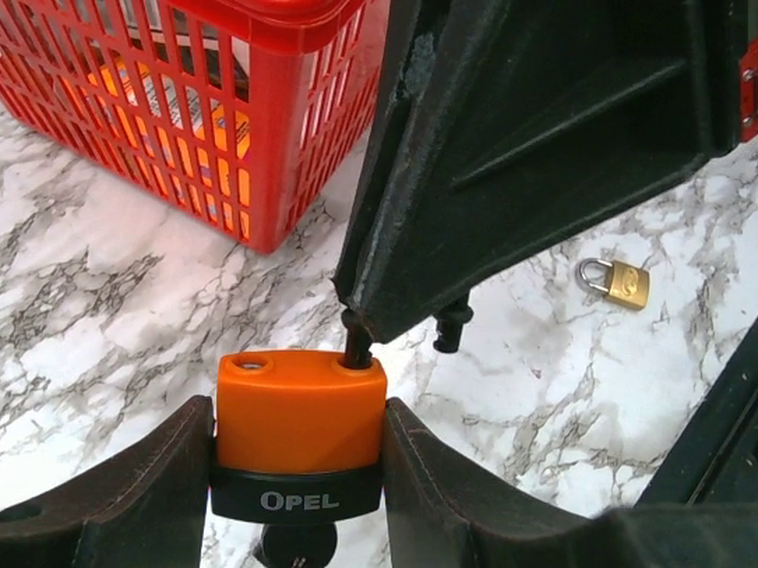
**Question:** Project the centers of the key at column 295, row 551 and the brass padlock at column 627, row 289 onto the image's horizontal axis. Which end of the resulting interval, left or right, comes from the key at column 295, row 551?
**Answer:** Left.

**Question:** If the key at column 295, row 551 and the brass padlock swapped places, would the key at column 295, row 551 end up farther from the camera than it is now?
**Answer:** Yes.

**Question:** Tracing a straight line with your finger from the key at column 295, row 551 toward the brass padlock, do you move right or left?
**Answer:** Right.

